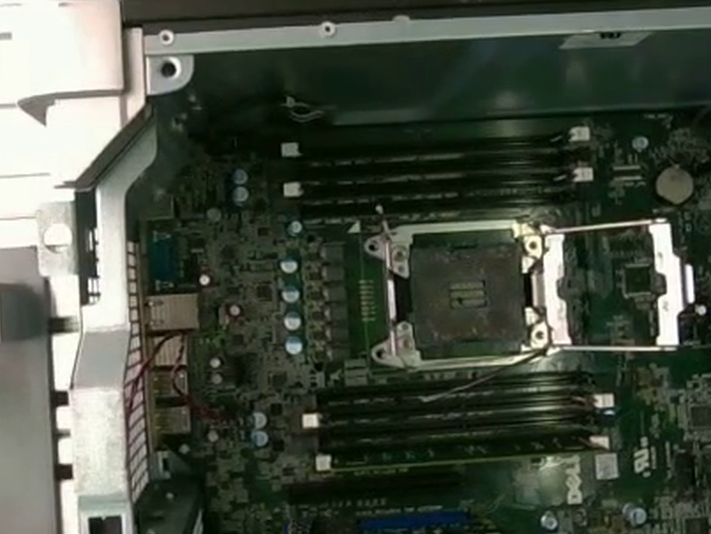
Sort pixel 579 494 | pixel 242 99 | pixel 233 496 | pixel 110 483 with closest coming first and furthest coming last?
1. pixel 110 483
2. pixel 242 99
3. pixel 233 496
4. pixel 579 494

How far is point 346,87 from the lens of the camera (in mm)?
294

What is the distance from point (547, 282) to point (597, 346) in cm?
4.6

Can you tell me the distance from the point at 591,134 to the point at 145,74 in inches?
10.11

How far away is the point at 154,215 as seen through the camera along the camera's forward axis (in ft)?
1.089

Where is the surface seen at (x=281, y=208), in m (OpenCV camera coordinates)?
(-0.038, -0.030, 0.358)

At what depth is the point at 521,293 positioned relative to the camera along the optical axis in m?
0.373

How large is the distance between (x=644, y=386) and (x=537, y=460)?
0.069 metres

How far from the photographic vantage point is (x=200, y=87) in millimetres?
275

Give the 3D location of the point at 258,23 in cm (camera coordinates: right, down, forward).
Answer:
(-3.0, -7.5, 21.3)

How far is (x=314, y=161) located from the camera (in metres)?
0.360

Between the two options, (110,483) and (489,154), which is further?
(489,154)

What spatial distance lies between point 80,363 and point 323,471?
18.1cm

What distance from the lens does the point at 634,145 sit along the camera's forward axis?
387mm

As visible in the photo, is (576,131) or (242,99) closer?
(242,99)

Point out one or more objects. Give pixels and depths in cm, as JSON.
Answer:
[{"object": "bare cpu socket", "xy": [459, 293], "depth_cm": 37.0}]

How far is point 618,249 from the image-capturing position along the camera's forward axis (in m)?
0.385

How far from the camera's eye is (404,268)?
36.7 cm
